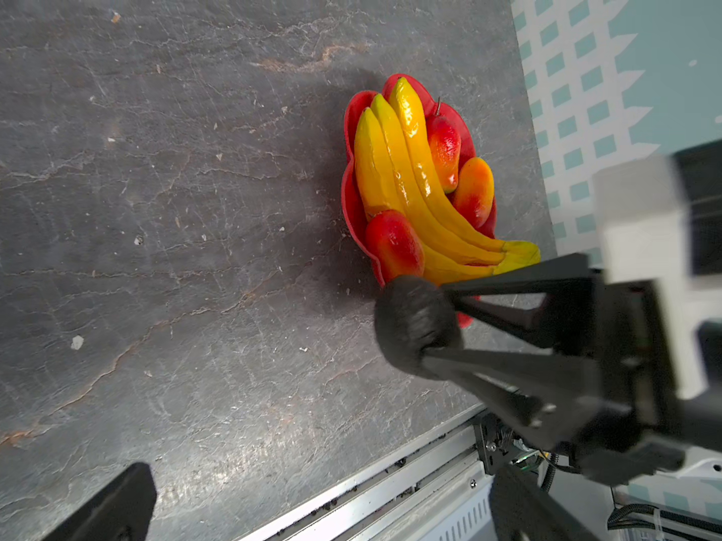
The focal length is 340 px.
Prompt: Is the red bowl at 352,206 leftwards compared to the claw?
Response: No

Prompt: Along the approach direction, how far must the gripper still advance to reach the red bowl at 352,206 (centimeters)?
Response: 24.1

